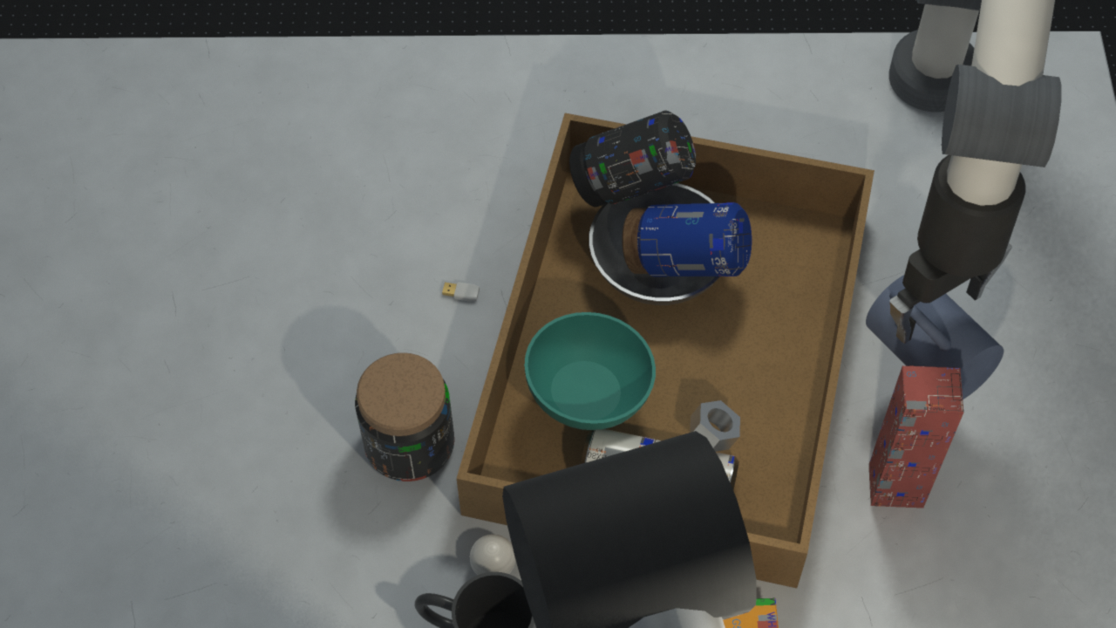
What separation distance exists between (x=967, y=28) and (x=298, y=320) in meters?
0.704

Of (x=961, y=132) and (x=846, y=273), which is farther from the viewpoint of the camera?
(x=846, y=273)

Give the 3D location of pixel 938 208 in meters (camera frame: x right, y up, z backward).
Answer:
(0.291, 0.081, -1.308)

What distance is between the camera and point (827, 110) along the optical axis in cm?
174.2

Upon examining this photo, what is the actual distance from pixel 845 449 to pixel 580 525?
73.9 cm

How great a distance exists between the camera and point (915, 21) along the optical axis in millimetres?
2956

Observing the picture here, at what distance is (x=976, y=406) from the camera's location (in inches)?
61.60

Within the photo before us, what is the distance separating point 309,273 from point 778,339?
1.482ft

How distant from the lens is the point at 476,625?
57.20 inches

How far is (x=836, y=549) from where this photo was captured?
4.894ft

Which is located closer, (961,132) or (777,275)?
(961,132)

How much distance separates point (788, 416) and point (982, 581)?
22.3 centimetres

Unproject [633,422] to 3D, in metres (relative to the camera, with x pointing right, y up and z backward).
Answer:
(0.069, -0.099, -1.554)

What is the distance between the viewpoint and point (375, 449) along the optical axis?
1485mm

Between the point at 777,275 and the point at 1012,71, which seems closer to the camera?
the point at 1012,71

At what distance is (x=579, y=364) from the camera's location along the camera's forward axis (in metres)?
1.548

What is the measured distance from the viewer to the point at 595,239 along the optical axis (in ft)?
5.294
